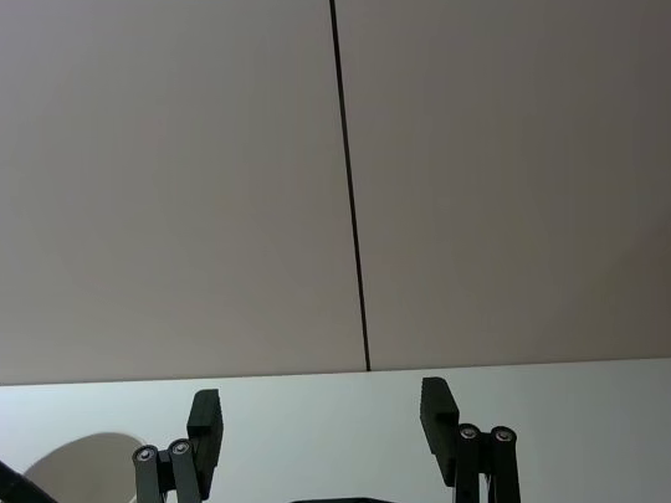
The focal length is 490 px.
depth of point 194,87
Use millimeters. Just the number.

434

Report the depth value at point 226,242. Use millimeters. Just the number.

495

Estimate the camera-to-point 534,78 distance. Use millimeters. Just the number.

405

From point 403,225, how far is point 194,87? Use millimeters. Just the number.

231

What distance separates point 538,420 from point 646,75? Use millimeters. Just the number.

307

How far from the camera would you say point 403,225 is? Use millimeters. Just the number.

474

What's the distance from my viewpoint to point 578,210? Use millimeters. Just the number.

450

